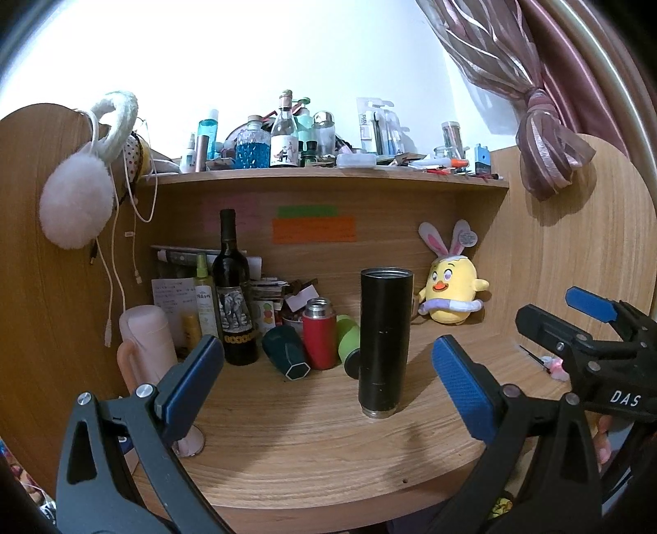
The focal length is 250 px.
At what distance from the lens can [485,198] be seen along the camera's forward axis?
1.782 feet

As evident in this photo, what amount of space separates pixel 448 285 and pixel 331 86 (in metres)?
0.612

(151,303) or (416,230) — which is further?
(416,230)

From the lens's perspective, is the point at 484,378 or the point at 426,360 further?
the point at 426,360

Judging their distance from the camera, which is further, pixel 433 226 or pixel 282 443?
pixel 433 226

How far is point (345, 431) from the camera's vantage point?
0.935 feet

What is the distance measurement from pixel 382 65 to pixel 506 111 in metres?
0.389

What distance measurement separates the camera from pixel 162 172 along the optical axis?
37.0 cm

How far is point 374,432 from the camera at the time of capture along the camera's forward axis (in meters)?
0.279

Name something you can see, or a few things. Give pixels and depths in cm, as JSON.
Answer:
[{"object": "yellow plush chick", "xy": [452, 294], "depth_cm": 55.6}, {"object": "wine bottle", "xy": [234, 296], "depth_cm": 42.1}, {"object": "cluttered shelf", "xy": [330, 173], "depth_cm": 39.1}, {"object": "dark teal cup", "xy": [286, 353], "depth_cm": 40.7}, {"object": "pink mug", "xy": [146, 349], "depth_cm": 27.1}, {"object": "green cup", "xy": [349, 343], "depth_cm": 42.9}]

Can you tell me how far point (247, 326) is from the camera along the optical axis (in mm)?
444

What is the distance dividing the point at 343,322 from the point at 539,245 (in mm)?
453

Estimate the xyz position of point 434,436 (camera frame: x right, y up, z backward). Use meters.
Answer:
(0.139, -0.224, -0.253)

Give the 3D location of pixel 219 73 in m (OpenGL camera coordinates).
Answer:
(-0.303, 0.535, -0.501)

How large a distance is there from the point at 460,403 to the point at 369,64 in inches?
32.29

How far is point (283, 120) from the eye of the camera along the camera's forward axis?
406 millimetres

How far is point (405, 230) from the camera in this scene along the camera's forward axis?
66.2 cm

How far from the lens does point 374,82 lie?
0.581 metres
